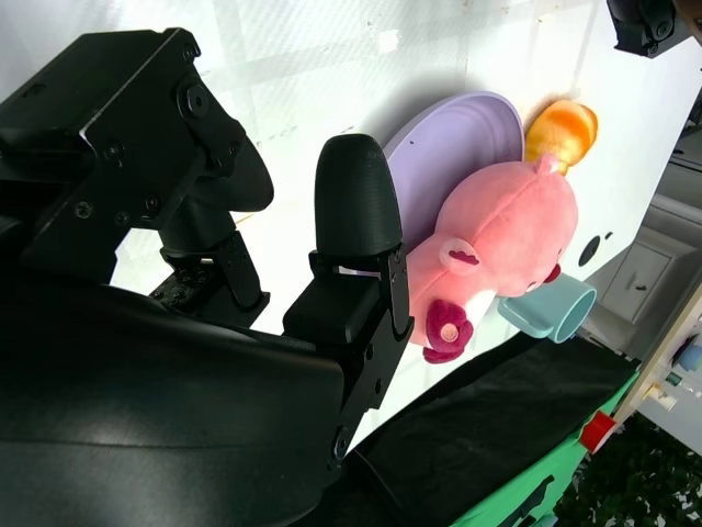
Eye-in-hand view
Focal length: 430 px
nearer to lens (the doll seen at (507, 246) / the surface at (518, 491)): doll seen at (507, 246)
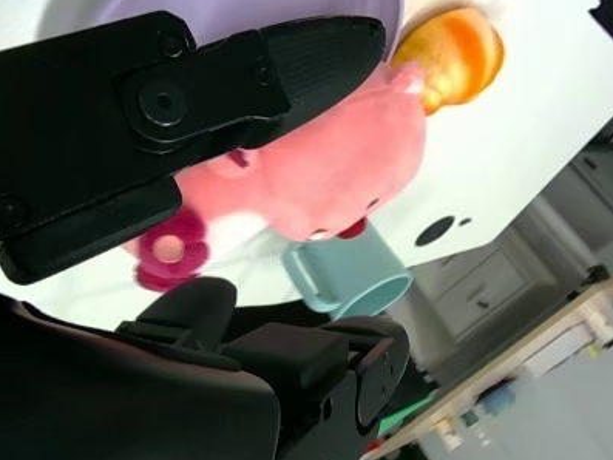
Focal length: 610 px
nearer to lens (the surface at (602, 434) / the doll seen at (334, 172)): doll seen at (334, 172)
